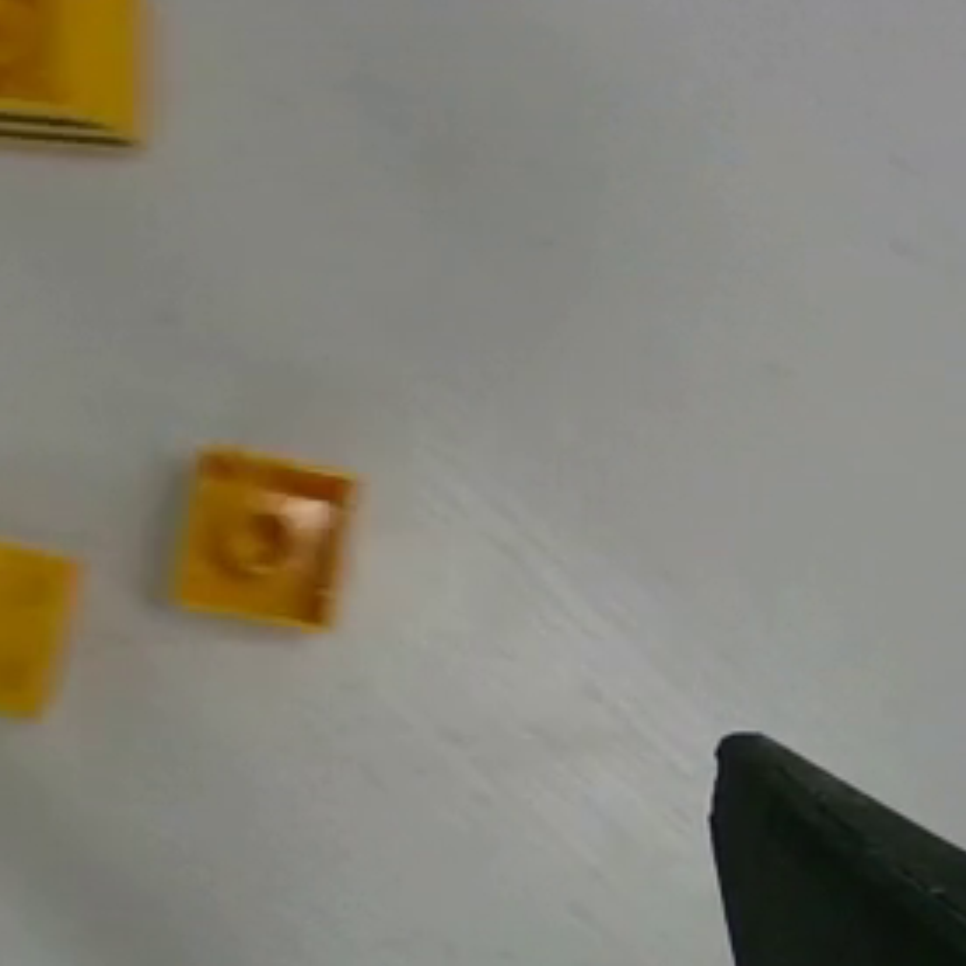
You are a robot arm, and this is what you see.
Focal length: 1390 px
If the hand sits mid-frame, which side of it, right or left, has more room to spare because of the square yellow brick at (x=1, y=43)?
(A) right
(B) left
A
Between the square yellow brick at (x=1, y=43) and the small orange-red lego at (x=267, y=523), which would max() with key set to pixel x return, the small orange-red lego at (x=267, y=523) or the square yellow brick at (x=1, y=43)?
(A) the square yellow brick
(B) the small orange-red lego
B
